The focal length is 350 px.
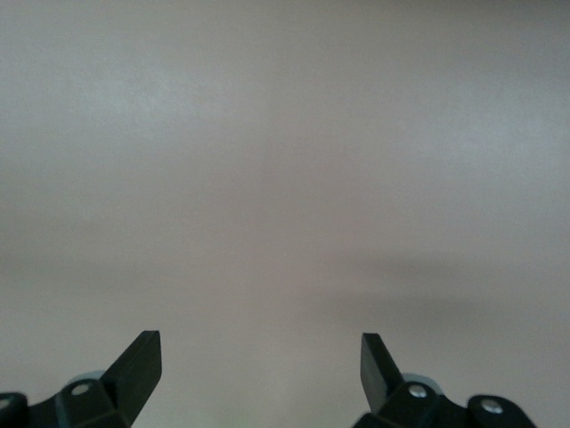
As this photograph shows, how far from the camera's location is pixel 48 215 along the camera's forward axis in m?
0.56

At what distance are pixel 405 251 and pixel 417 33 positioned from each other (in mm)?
340

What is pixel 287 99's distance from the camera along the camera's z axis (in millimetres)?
531

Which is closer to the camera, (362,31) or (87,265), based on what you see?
(362,31)

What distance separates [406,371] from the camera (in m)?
0.60

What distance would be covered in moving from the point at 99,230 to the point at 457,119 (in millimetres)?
602

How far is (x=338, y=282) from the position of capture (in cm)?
57.8

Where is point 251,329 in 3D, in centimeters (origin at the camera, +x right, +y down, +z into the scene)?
(-6.1, 19.5, 59.0)

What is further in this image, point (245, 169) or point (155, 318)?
point (155, 318)

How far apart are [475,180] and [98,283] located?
2.114 ft

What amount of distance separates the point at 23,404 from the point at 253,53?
20.30 inches

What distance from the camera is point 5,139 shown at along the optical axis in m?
0.54

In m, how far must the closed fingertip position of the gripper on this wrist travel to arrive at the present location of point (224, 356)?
0.48

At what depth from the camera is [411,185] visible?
55.3cm

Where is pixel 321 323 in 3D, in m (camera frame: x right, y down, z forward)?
(0.059, 0.184, 0.589)

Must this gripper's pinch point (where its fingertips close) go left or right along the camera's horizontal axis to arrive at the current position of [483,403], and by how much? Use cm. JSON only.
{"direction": "right", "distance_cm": 6.7}

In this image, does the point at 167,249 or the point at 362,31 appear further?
the point at 167,249

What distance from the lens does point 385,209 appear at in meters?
0.56

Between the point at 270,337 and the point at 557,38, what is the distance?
652mm

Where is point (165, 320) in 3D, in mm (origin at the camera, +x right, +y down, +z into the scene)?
(-209, 180, 587)

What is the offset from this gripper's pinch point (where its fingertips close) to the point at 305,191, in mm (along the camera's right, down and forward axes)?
(41, -98, 390)

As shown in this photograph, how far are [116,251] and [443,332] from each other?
57.1 cm

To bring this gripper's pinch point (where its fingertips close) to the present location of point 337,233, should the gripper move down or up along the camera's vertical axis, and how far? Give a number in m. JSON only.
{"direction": "up", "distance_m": 0.031}

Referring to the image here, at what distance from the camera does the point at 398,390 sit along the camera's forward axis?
0.353 ft

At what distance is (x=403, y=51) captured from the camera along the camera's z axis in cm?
52.1
